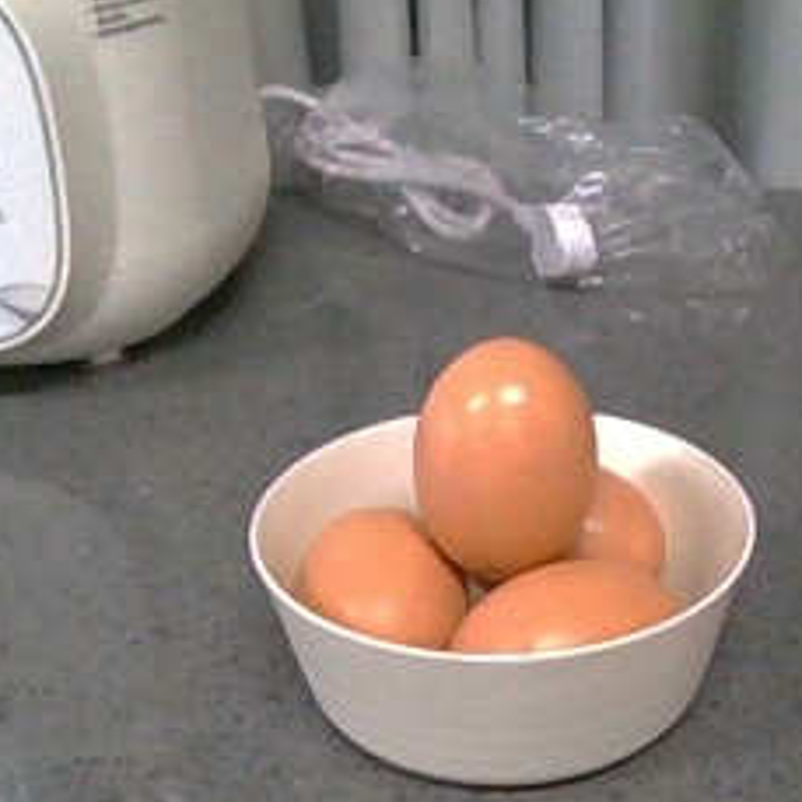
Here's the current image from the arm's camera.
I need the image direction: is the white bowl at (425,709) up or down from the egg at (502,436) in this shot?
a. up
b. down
b
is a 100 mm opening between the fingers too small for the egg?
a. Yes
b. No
b
